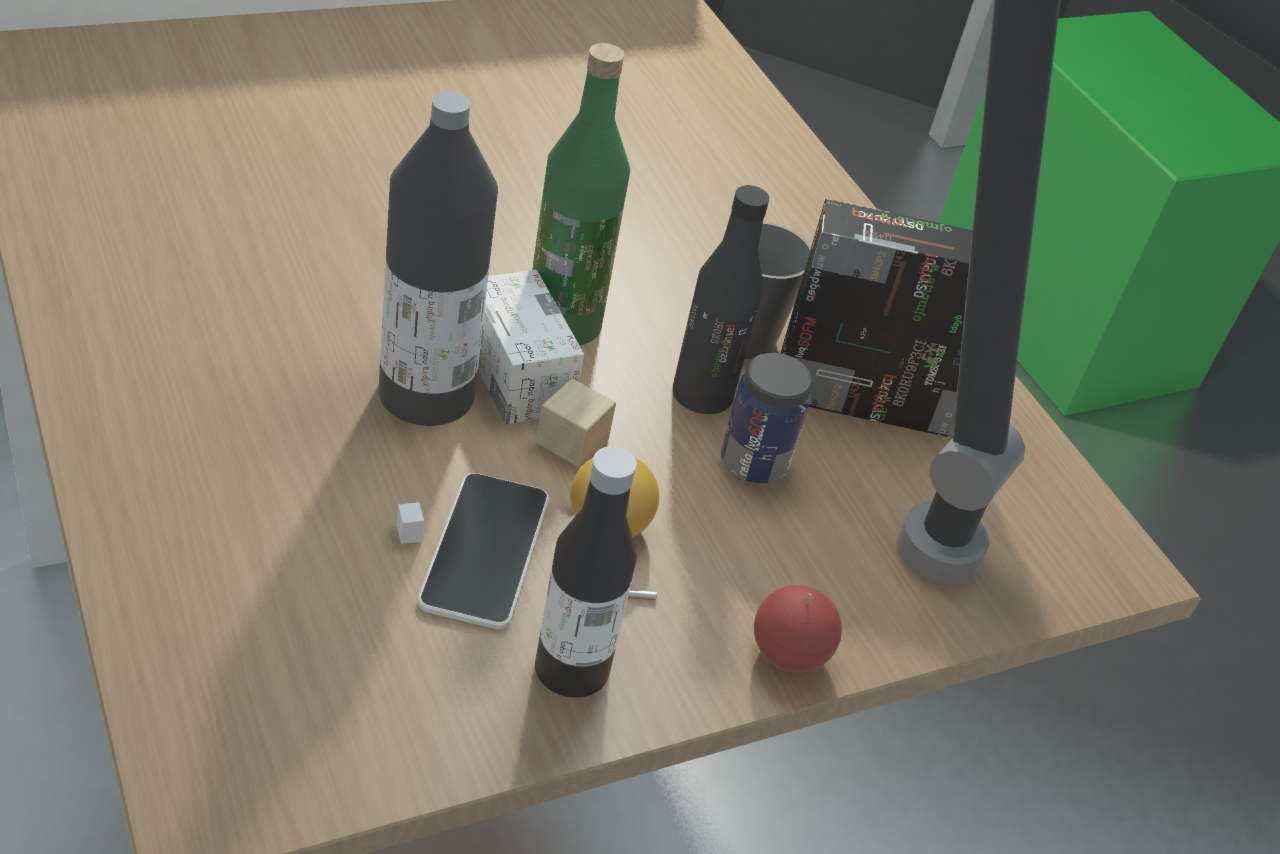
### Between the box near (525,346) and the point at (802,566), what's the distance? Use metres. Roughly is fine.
Approximately 0.3 meters.

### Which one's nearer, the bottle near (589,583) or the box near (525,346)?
The bottle.

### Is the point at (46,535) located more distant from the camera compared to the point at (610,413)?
Yes.

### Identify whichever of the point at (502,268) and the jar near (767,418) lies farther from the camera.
The point at (502,268).

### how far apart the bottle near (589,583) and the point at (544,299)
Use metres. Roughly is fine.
Approximately 0.4 meters.

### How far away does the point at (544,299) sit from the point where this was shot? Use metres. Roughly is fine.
Approximately 1.4 meters.

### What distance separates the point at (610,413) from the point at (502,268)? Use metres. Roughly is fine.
Approximately 0.3 meters.

